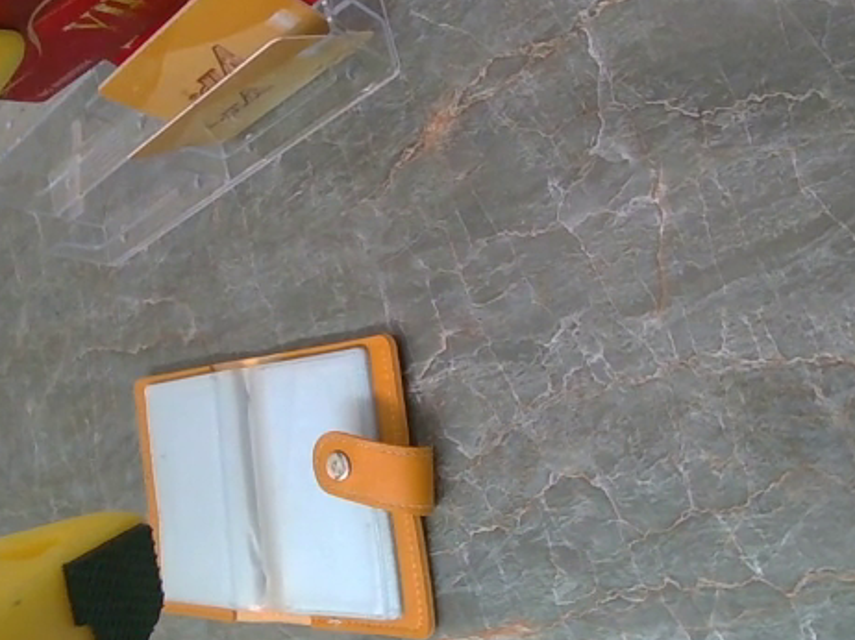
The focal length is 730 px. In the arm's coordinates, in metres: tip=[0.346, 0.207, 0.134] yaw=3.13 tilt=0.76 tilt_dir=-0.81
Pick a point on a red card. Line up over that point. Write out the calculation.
Red card: pixel (74, 0)
Going straight down, the gripper lands at: (761, 427)
Gap right in the picture ≈ -0.170 m
Gap up in the picture ≈ 0.124 m
Picture right, in the arm's axes = (cos(yaw), sin(yaw)) = (cos(3.13), sin(3.13)) = (-1.000, 0.012)
Picture up, in the arm's axes = (-sin(yaw), cos(yaw)) = (-0.012, -1.000)
Move = gap right × picture right + gap up × picture up = -0.170 × (-1.000, 0.012) + 0.124 × (-0.012, -1.000) = (0.169, -0.126) m
New position = tip + move = (0.346, 0.207) + (0.169, -0.126) = (0.515, 0.081) m
Length of the move = √(0.169² + (-0.126)²) = 0.211 m
Lined up to begin with (within 0.02 m)? 0.211 ≥ 0.02, so no
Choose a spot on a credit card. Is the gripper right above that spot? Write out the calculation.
Credit card: pixel (239, 12)
Going straight down, the gripper lands at: (761, 427)
Gap right in the picture ≈ -0.156 m
Gap up in the picture ≈ 0.133 m
Picture right, in the arm's axes = (cos(yaw), sin(yaw)) = (cos(3.13), sin(3.13)) = (-1.000, 0.012)
Picture up, in the arm's axes = (-sin(yaw), cos(yaw)) = (-0.012, -1.000)
Move = gap right × picture right + gap up × picture up = -0.156 × (-1.000, 0.012) + 0.133 × (-0.012, -1.000) = (0.154, -0.135) m
New position = tip + move = (0.346, 0.207) + (0.154, -0.135) = (0.500, 0.072) m
Length of the move = √(0.154² + (-0.135)²) = 0.205 m
Lined up (within 0.02 m)? 0.205 ≥ 0.02, so no
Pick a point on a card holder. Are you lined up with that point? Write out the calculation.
Card holder: pixel (289, 481)
Going straight down, the gripper lands at: (761, 427)
Gap right in the picture ≈ -0.172 m
Gap up in the picture ≈ -0.032 m
Picture right, in the arm's axes = (cos(yaw), sin(yaw)) = (cos(3.13), sin(3.13)) = (-1.000, 0.012)
Picture up, in the arm's axes = (-sin(yaw), cos(yaw)) = (-0.012, -1.000)
Move = gap right × picture right + gap up × picture up = -0.172 × (-1.000, 0.012) + (-0.032) × (-0.012, -1.000) = (0.172, 0.030) m
New position = tip + move = (0.346, 0.207) + (0.172, 0.030) = (0.518, 0.237) m
Length of the move = √(0.172² + 0.030²) = 0.175 m
Lined up (within 0.02 m)? 0.175 ≥ 0.02, so no
